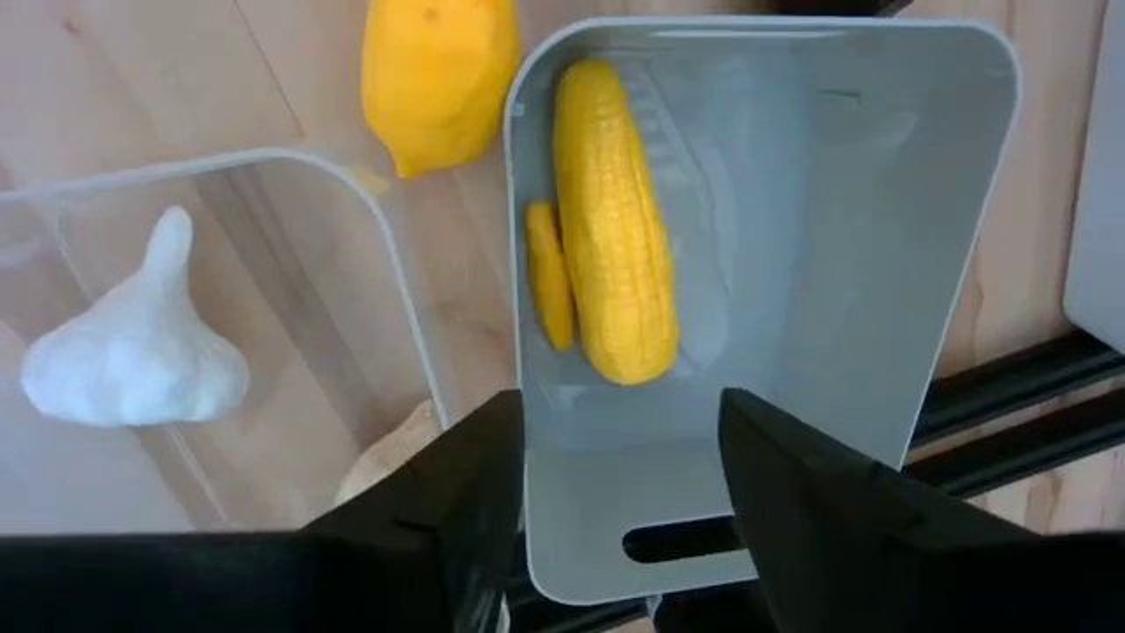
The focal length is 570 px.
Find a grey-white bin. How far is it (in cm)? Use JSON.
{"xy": [827, 123], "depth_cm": 21.5}
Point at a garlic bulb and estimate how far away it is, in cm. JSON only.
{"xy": [134, 368], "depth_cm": 17.1}
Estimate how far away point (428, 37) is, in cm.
15.4
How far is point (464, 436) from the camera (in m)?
0.083
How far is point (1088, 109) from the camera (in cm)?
24.6
